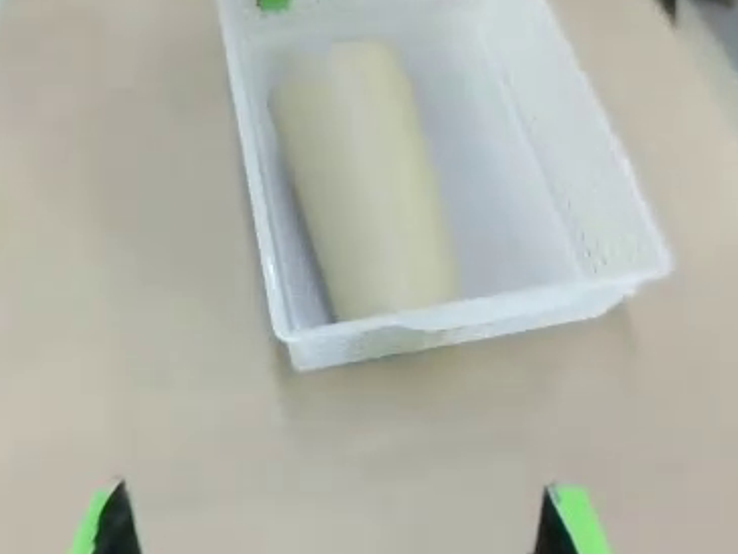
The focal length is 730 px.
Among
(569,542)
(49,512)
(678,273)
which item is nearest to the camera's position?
(569,542)

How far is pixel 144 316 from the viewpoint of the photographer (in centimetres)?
41.6

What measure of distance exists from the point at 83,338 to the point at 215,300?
0.081 meters

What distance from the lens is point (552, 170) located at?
494 millimetres

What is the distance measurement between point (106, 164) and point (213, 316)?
14.4 cm

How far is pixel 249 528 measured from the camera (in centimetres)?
35.7

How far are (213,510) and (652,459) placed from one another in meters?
0.244

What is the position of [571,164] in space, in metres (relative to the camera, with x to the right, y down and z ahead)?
(0.134, -0.074, 0.473)

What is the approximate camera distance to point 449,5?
0.540 meters

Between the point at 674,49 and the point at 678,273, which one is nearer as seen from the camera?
the point at 678,273

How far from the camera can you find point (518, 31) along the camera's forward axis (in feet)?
1.628

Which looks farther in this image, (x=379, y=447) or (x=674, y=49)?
(x=674, y=49)

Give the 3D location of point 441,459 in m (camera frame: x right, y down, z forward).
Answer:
(0.039, 0.097, 0.383)

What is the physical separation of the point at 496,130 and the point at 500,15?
0.089 metres

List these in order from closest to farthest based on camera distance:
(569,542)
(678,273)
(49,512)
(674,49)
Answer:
1. (569,542)
2. (49,512)
3. (678,273)
4. (674,49)

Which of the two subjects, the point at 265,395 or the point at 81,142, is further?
the point at 81,142

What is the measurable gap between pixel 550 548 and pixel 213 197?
0.379 m

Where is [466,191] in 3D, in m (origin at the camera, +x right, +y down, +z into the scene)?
(0.064, -0.056, 0.480)

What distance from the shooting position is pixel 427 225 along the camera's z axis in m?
0.385

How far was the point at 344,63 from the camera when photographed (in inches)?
15.41

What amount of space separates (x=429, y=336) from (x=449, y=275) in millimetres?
35

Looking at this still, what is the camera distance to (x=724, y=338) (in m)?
0.435

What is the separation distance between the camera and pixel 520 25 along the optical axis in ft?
1.610
